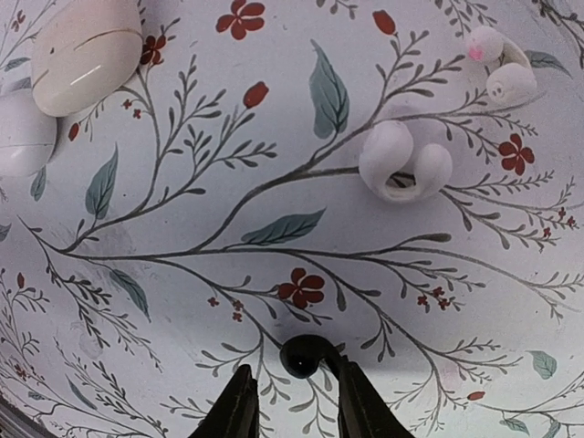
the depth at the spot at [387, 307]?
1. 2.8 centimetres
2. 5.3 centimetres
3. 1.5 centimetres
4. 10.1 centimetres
4
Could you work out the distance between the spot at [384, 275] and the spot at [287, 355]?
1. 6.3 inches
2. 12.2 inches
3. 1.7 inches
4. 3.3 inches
3
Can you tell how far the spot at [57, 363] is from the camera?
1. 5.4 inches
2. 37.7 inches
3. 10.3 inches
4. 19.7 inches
1
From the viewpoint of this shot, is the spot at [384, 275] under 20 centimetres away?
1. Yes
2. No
1
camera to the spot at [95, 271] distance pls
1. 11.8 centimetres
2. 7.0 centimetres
1
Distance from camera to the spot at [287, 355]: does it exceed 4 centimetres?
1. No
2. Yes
2
